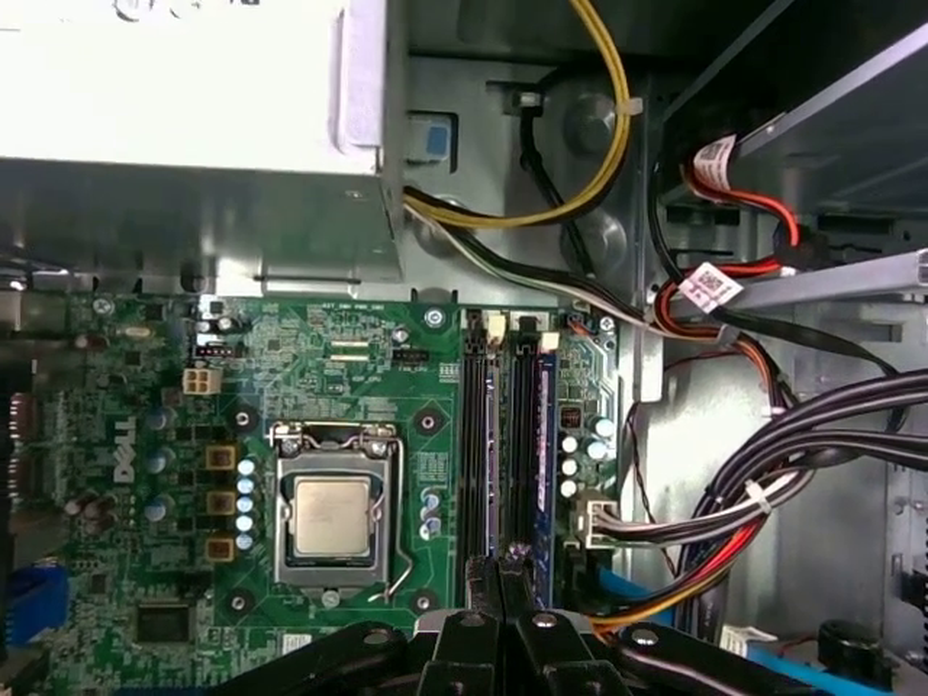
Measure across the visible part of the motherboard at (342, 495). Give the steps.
True size ~ 21.2 cm
Edge pixels: (50, 495), (580, 495)
Size in pixels = 580 - 50 = 530 px
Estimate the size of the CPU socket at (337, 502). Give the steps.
True size ~ 6.6 cm
Edge pixels: (337, 424), (337, 587)
Size in pixels = 587 - 424 = 163 px
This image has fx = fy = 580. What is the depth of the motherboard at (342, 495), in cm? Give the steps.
Distance from the camera = focal length * true size / size in pixels = 580 * 21.2 / 530 = 23.2 cm
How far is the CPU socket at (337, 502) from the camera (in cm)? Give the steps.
Distance from the camera = focal length * true size / size in pixels = 580 * 6.6 / 163 = 23.5 cm
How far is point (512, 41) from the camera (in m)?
0.234
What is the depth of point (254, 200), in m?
0.115
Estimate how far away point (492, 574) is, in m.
0.138
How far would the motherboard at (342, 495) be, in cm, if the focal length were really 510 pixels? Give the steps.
Distance from the camera = focal length * true size / size in pixels = 510 * 21.2 / 530 = 20.4 cm
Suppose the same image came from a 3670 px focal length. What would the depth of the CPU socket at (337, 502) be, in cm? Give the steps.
Distance from the camera = focal length * true size / size in pixels = 3670 * 6.6 / 163 = 148.6 cm
